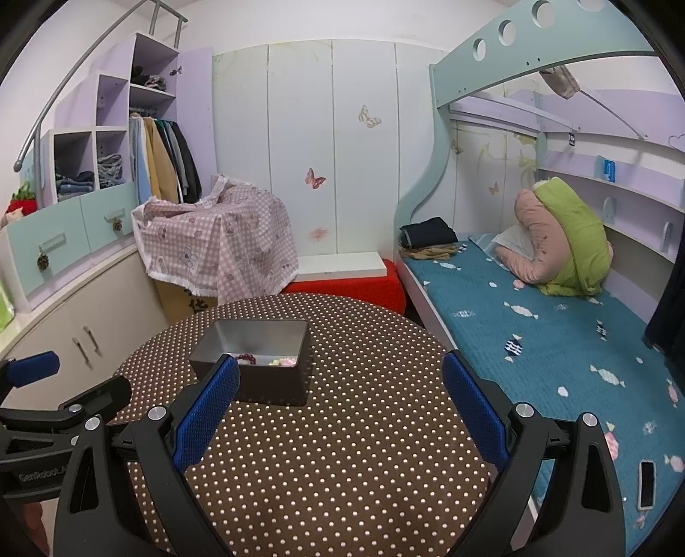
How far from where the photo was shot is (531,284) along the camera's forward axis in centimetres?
113.0

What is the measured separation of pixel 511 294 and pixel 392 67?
4.965 ft

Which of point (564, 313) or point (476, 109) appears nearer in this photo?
point (564, 313)

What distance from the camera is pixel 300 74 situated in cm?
125.3

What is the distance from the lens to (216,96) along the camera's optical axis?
4.137 ft

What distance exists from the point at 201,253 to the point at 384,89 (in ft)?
4.662

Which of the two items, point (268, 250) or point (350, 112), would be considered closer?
point (268, 250)

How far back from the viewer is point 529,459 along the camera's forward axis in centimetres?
4.1

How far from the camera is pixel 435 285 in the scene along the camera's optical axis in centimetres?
120.0

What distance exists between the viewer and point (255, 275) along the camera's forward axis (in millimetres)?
1159

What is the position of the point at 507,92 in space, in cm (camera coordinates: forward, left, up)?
(123.5, -123.1, 139.6)

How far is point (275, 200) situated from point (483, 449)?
153.8cm

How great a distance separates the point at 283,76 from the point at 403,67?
76.2 cm

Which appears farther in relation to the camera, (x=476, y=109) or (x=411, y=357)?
(x=476, y=109)

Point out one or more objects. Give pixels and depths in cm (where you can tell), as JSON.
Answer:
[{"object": "phone", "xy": [646, 484]}, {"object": "bed", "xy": [556, 364], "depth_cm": 63.4}]

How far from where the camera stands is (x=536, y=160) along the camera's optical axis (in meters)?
1.423

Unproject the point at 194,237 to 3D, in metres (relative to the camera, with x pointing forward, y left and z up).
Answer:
(0.908, 0.554, 0.187)

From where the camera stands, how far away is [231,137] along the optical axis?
140.4cm
